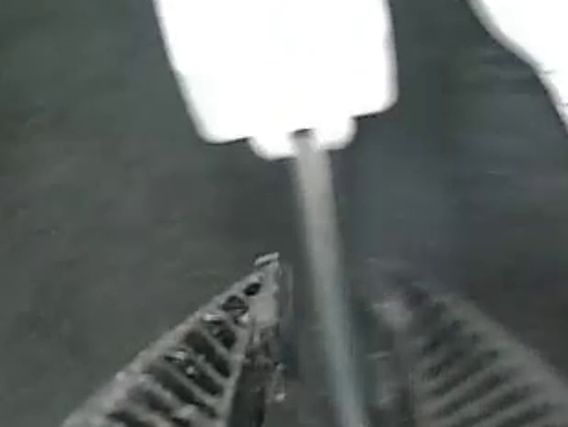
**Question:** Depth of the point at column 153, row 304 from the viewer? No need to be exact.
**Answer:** Close to 17 cm.

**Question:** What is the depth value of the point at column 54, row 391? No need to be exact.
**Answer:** I'd say 17 cm.

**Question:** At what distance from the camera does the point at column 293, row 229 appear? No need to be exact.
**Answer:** 16 cm.

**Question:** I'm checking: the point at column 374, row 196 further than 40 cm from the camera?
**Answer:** no

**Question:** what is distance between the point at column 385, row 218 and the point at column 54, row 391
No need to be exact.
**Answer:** Roughly 7 cm.

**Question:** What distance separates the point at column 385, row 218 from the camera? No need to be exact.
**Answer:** I'd estimate 16 cm.

